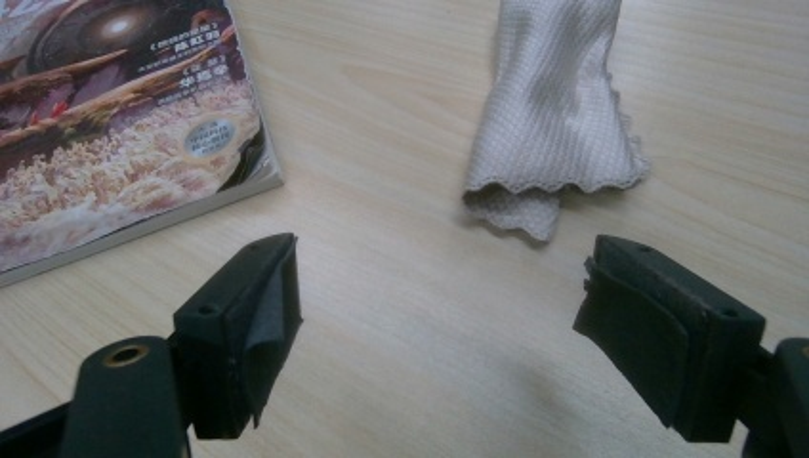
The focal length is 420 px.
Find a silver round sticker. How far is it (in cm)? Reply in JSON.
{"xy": [212, 134], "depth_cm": 18.8}
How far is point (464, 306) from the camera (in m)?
0.144
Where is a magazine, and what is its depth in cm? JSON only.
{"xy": [136, 145], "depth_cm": 18.9}
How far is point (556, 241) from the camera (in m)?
0.155
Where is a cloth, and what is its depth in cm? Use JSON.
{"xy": [554, 144], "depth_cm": 17.3}
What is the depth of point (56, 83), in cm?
21.9
